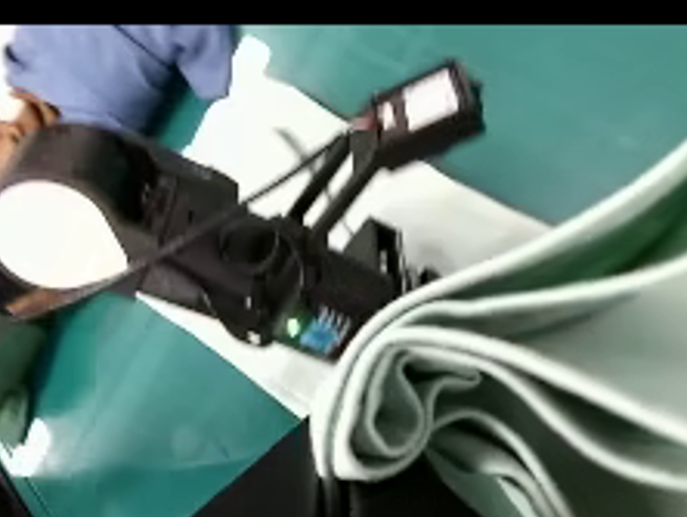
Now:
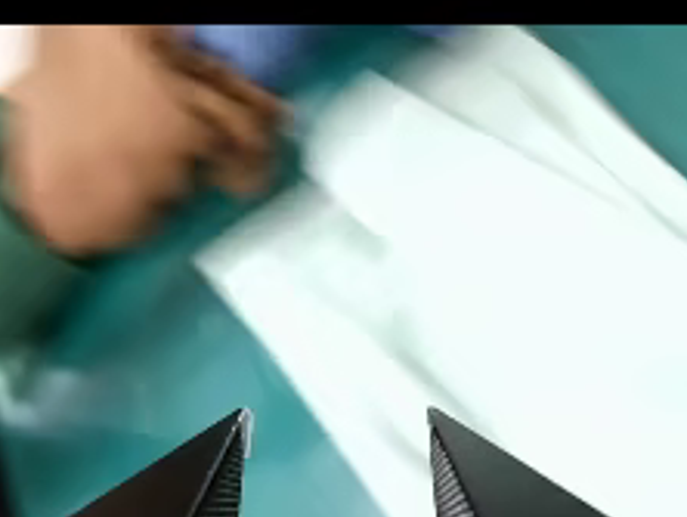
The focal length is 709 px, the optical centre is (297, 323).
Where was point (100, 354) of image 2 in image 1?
[81, 391]
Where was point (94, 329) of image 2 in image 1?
[73, 375]
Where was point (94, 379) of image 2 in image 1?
[80, 410]
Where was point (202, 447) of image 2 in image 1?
on the gripper
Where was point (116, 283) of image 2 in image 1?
[82, 337]
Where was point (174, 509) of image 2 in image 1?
on the gripper
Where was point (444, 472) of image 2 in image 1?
on the gripper
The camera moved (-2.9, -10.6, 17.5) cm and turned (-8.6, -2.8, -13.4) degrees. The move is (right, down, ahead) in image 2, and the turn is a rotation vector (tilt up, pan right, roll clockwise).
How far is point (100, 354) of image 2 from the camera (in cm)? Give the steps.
In image 1: (81, 391)
Lens distortion: small
With the camera's turn undone = (81, 391) rotated by (8.6, 2.8, 13.4) degrees = (120, 238)
Shift in y = 238 - 354 = -116 px
Pixels from centre = 238 - 323 = -85 px
Depth = (focal length × move down - pixels from centre × move ahead) / shift = (709 × (-10.6) - (-85) × 17.5) / (-116) = (-7515.4 - (-1487.5)) / (-116) = -6027.9 / (-116) = 52.0 cm
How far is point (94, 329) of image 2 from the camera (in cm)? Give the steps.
In image 1: (73, 375)
Lens distortion: small
With the camera's turn undone = (73, 375) rotated by (8.6, 2.8, 13.4) degrees = (116, 220)
Shift in y = 220 - 329 = -109 px
Pixels from centre = 220 - 323 = -103 px
Depth = (focal length × move down - pixels from centre × move ahead) / shift = (709 × (-10.6) - (-103) × 17.5) / (-109) = (-7515.4 - (-1802.5)) / (-109) = -5712.9 / (-109) = 52.4 cm
